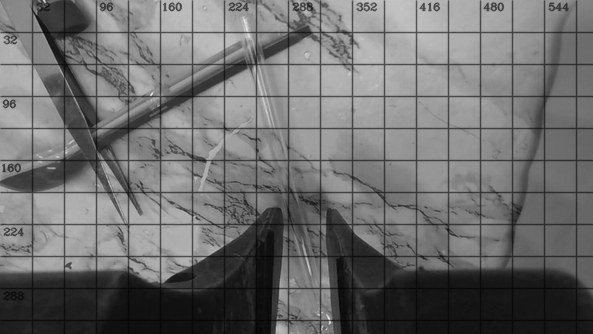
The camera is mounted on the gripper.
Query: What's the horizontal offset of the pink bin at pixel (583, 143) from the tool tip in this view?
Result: 10.3 cm right, approximately.
